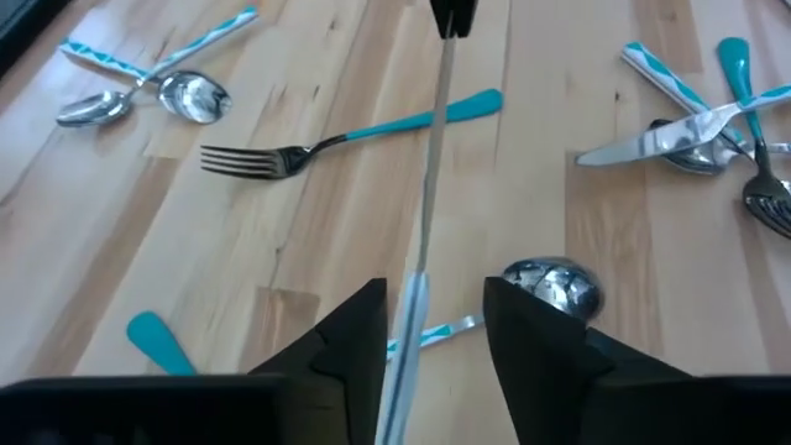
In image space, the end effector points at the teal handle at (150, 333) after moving down.
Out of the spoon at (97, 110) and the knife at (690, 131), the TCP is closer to the knife.
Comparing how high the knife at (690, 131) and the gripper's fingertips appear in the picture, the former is higher.
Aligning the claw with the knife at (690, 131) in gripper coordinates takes 157 mm right and 29 mm up.
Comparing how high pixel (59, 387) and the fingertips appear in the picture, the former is lower.
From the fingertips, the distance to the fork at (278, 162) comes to 199 mm.
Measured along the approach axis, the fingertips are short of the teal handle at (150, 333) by 97 mm.
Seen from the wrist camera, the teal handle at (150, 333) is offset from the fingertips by 154 mm left.
